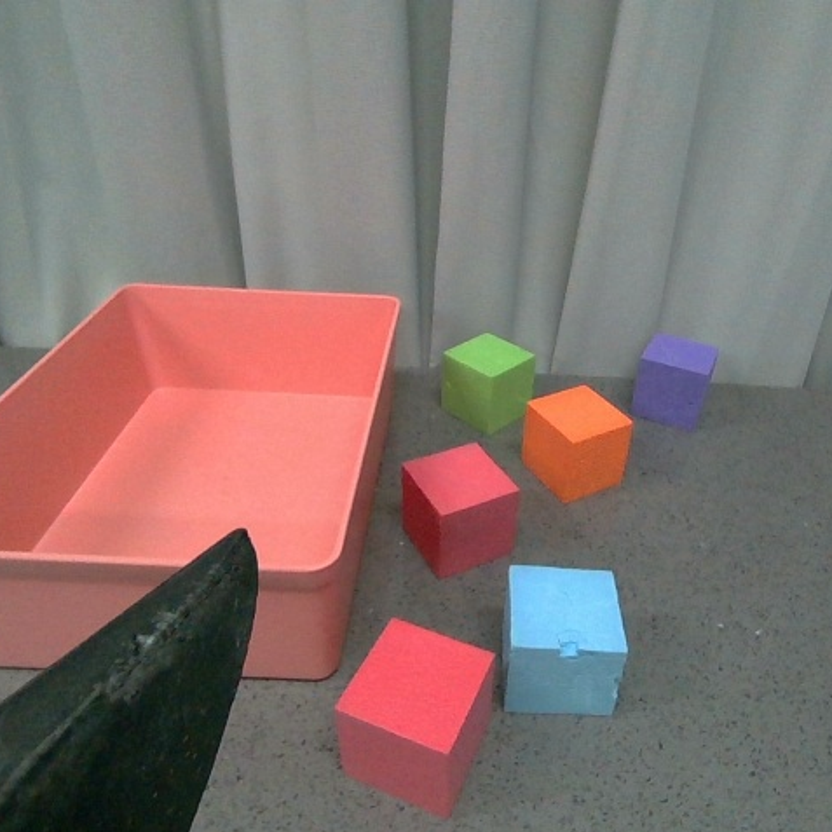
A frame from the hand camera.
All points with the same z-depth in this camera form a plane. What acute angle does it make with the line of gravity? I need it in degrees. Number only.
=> 33
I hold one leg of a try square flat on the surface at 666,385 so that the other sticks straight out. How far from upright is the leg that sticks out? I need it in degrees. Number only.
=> 87
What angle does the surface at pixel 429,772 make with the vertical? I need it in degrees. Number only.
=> 1
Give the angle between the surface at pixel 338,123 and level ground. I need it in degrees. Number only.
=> 89
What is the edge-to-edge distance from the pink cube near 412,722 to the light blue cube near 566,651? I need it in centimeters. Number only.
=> 1.1
